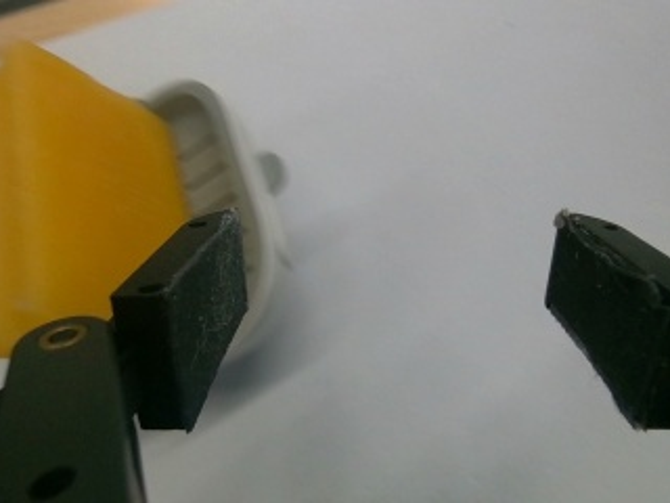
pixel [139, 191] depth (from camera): 18.4 cm.
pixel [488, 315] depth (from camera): 21.7 cm.
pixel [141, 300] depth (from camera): 7.5 cm.
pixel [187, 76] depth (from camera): 28.1 cm.
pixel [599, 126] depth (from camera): 26.0 cm.
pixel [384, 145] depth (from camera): 25.9 cm.
